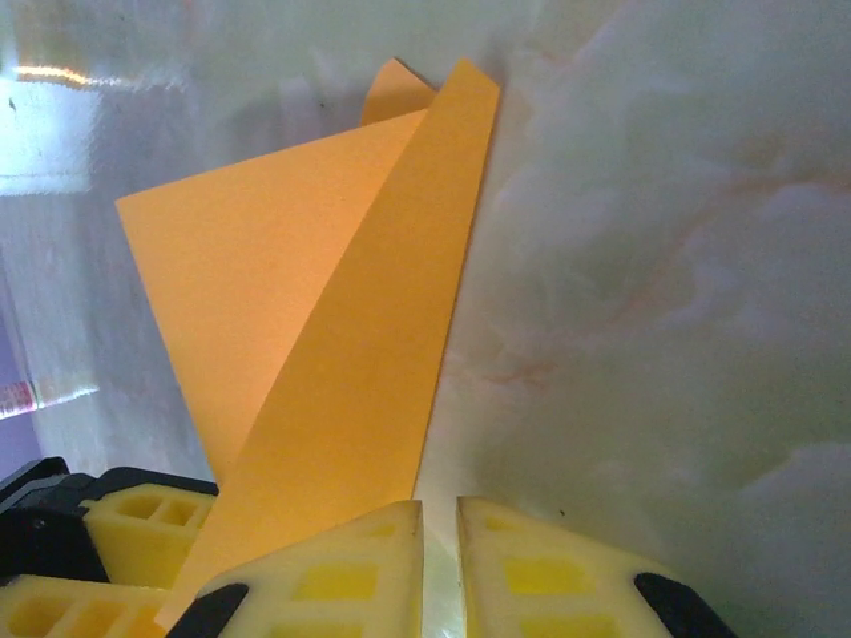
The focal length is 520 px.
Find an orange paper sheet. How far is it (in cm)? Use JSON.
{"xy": [333, 451], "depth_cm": 10.4}
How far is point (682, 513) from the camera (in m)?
0.070
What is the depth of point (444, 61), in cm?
8.1
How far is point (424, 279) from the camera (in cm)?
8.8
